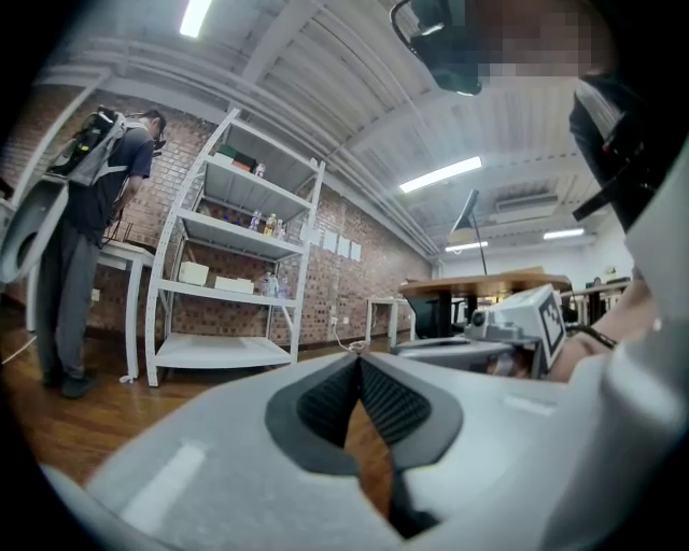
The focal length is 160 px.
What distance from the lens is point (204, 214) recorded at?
1002 millimetres

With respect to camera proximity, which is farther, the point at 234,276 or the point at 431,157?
the point at 431,157

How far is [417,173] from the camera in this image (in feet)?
6.862

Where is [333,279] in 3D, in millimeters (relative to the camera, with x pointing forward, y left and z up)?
(1931, 171, -74)

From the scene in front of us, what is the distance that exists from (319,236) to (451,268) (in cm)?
393.0

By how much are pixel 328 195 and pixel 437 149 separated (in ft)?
5.049

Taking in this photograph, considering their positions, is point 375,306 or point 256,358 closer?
point 256,358

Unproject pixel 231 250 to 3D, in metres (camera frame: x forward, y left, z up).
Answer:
(1.149, 0.935, 0.186)

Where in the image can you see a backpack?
(93, 147)

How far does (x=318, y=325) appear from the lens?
5.664 feet

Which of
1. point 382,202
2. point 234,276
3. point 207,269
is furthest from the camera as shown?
point 382,202

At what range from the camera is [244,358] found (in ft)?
2.538

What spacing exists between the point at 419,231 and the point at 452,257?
5.349 feet

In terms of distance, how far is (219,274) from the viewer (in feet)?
3.598

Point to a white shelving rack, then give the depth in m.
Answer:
(230, 269), 1.164 m

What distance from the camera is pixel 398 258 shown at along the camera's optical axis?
310.4 centimetres

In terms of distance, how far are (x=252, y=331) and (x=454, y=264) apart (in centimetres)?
477.0

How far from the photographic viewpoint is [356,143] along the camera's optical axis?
1513mm

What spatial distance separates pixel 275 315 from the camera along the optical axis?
1.397 meters
